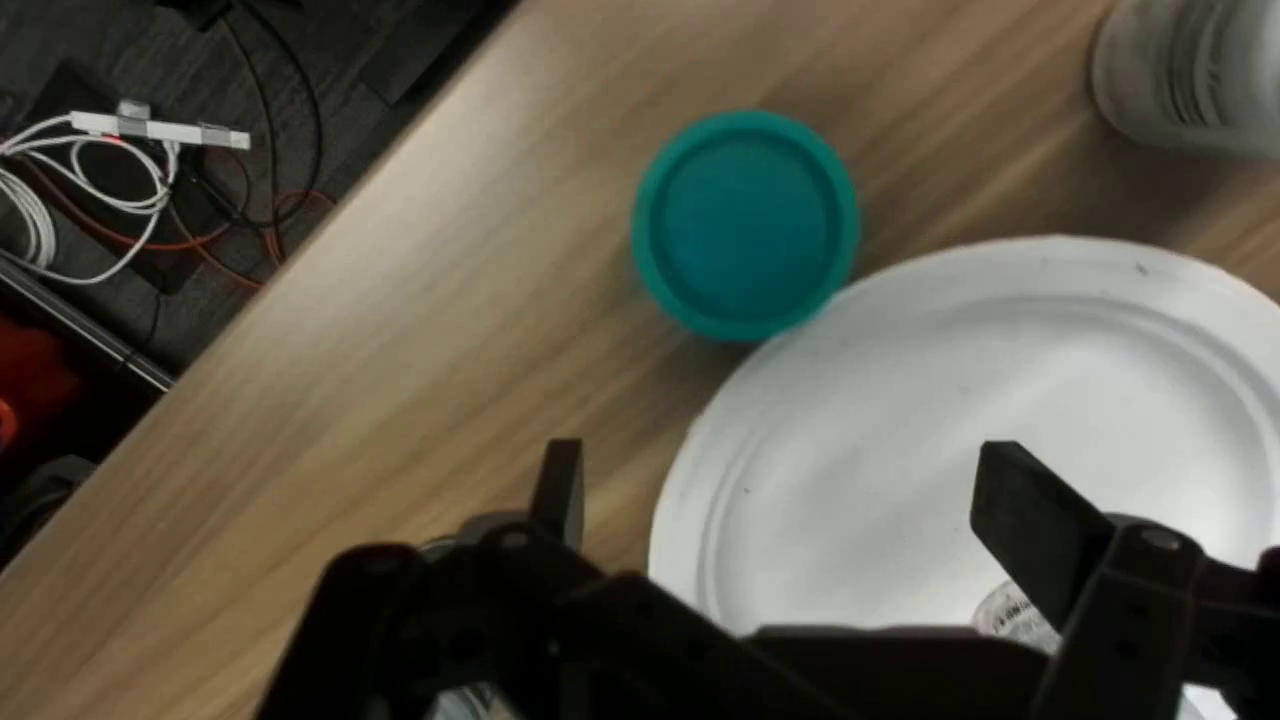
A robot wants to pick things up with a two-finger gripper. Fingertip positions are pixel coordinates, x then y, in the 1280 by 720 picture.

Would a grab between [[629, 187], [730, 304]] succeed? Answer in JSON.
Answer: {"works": false, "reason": "finger_hits_object"}

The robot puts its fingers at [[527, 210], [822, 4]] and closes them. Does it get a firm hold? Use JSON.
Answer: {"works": false, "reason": "slips"}

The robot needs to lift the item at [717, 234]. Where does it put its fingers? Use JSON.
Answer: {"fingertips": [[617, 287], [857, 132]]}

